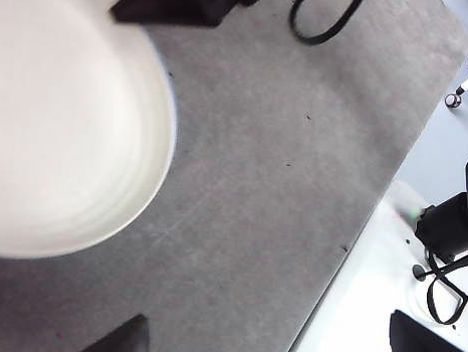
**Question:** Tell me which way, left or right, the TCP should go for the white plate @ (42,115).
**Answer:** Should be left.

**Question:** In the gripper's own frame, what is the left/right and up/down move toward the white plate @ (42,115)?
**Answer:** Move 158 mm left and 25 mm up.

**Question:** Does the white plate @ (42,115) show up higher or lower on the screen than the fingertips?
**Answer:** The white plate @ (42,115) is higher in the frame.

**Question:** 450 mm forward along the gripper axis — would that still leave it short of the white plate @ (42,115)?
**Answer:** no

